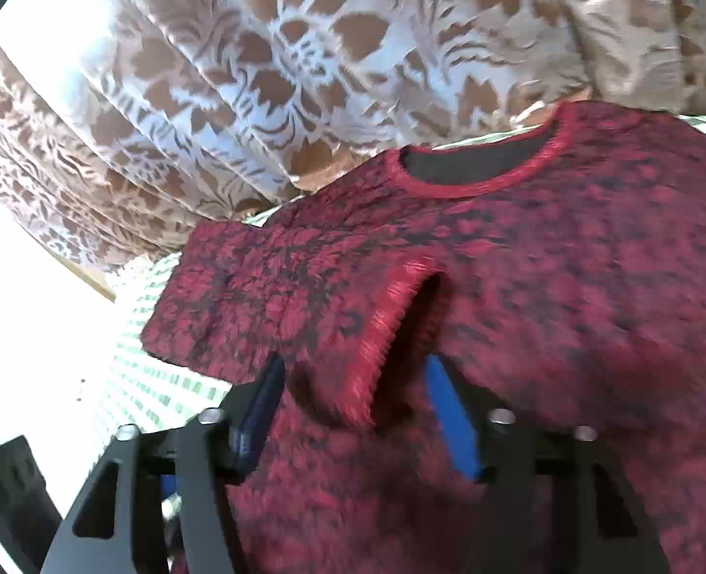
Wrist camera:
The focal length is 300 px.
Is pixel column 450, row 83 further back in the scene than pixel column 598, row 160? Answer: Yes.
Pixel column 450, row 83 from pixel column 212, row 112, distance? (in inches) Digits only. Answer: 10
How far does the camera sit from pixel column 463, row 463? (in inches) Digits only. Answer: 3
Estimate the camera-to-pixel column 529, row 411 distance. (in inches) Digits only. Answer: 4
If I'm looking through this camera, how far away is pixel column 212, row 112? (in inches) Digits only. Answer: 10
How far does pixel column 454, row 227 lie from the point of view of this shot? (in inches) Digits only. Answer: 6
